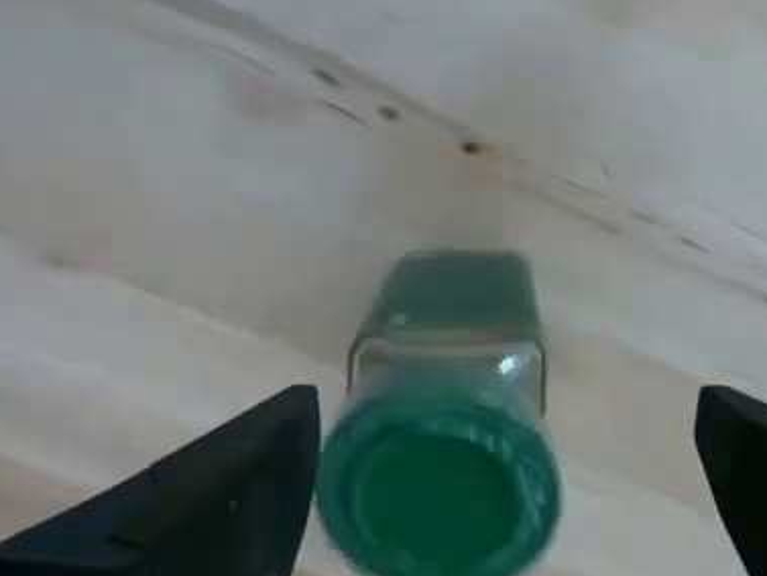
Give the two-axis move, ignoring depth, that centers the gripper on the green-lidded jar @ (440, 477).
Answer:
Left 0.5in, down 0.5in.
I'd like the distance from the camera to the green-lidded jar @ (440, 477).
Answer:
4.5in.
